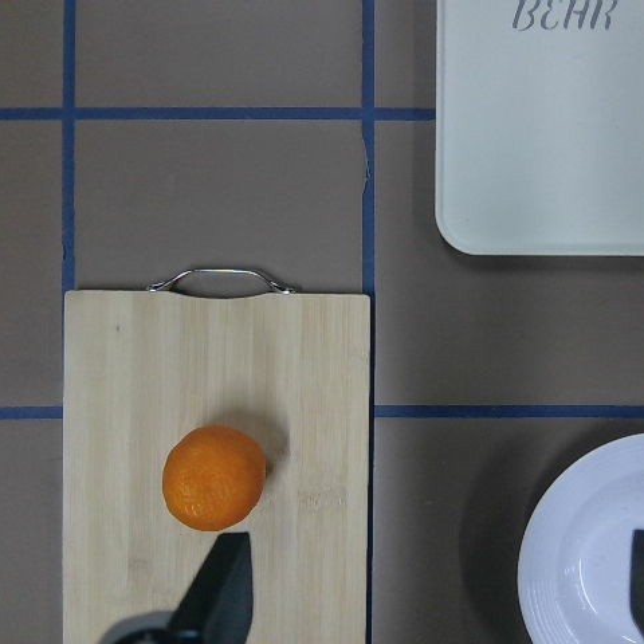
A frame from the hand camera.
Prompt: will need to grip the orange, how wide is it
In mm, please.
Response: about 70 millimeters

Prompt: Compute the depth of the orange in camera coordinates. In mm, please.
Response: about 424 millimeters

